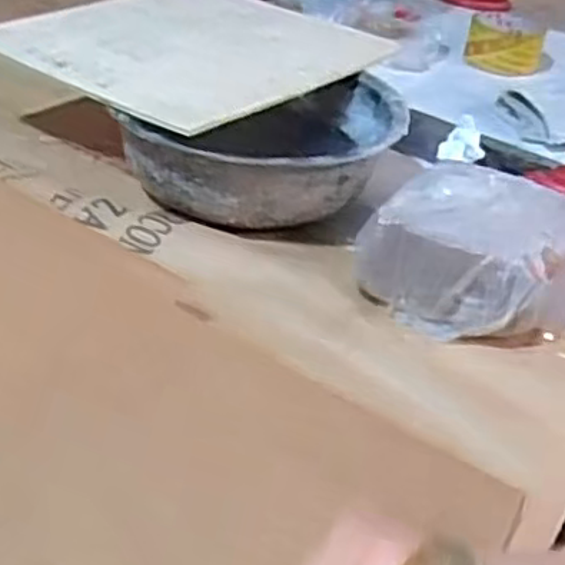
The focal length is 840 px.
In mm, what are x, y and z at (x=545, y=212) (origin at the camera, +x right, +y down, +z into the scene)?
(174, -46, 558)

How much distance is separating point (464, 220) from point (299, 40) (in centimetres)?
27.9

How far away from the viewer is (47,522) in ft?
1.16

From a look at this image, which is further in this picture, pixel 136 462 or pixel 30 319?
pixel 30 319

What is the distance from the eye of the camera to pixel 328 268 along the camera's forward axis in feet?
1.81

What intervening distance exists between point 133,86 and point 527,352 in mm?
327

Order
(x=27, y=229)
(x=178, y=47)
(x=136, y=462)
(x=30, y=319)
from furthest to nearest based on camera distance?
(x=178, y=47) > (x=27, y=229) > (x=30, y=319) > (x=136, y=462)

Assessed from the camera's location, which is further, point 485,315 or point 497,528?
point 485,315

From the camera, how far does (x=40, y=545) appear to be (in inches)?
13.60

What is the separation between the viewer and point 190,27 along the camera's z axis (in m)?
0.72

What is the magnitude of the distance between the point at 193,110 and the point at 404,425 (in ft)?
0.88

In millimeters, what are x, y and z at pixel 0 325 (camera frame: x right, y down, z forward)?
(-146, 22, 431)

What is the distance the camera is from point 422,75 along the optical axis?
3.028 feet

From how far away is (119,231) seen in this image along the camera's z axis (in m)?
0.58

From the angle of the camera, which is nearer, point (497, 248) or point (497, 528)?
point (497, 528)

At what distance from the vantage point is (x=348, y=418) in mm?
439

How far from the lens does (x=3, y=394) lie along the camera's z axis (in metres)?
0.40

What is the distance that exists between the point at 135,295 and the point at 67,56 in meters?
0.25

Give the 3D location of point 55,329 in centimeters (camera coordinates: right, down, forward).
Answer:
(-12.0, 2.5, 43.7)

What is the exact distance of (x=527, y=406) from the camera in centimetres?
47.8

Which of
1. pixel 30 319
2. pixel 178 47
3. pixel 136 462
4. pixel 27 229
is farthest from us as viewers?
pixel 178 47

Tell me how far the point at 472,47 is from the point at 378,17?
0.12 m

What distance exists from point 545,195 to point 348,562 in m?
0.46
